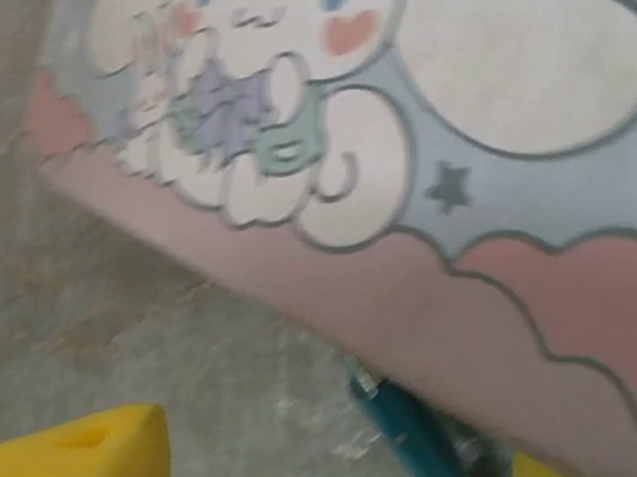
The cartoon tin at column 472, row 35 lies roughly 57 millimetres from the fingertips.
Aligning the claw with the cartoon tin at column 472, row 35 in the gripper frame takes 15 millimetres right and 54 millimetres up.
